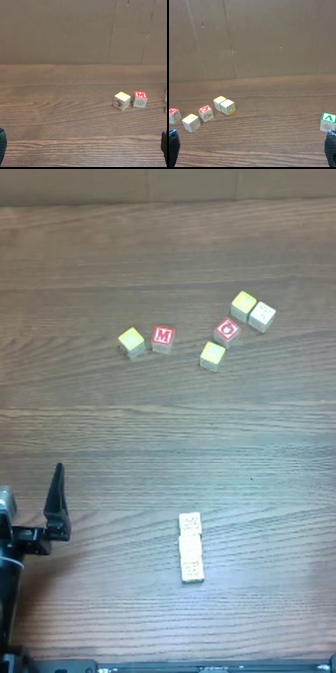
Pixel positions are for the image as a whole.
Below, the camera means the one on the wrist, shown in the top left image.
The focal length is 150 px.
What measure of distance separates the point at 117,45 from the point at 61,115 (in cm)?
38.6

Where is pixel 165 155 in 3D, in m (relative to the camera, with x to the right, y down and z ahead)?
(0.050, 0.043, 0.091)

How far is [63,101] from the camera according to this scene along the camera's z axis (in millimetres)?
403

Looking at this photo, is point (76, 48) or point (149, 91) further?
point (76, 48)

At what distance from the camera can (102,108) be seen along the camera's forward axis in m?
0.381

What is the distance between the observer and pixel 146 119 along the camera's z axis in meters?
0.351

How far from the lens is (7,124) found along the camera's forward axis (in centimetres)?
32.4

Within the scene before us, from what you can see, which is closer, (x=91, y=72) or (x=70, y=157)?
(x=70, y=157)

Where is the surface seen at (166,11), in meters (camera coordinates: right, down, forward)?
(0.308, -0.267, 0.554)

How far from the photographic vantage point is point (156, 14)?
21.95 inches

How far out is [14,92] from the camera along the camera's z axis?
1.414ft

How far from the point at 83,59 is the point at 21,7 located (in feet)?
0.955

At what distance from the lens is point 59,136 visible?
30.2 cm

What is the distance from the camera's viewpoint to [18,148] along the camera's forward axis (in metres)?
0.275

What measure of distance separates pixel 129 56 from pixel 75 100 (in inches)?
13.57

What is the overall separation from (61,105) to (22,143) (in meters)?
0.132

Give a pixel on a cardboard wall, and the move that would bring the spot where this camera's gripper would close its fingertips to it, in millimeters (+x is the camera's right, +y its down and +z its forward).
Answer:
(72, 32), offset (-40, -228, 474)

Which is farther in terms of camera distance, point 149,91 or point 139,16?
point 139,16
